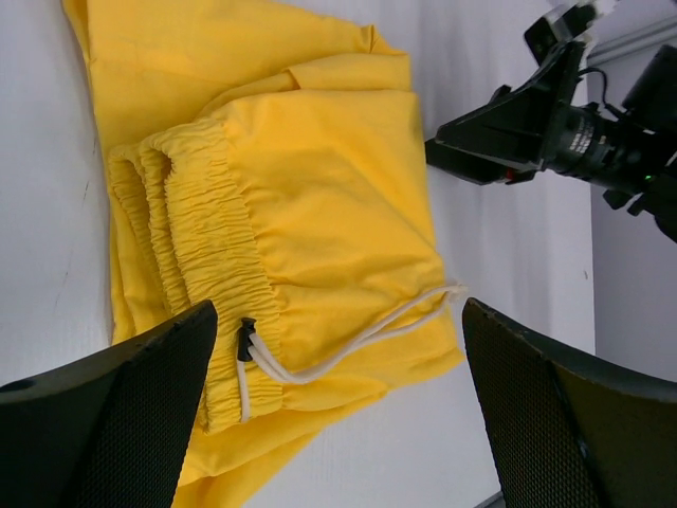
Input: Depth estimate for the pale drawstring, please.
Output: About 27.3 cm.
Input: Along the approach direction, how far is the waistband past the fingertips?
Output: About 6.8 cm.
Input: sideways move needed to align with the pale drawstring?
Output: 1.1 cm right.
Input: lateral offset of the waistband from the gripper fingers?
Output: 7.2 cm left.
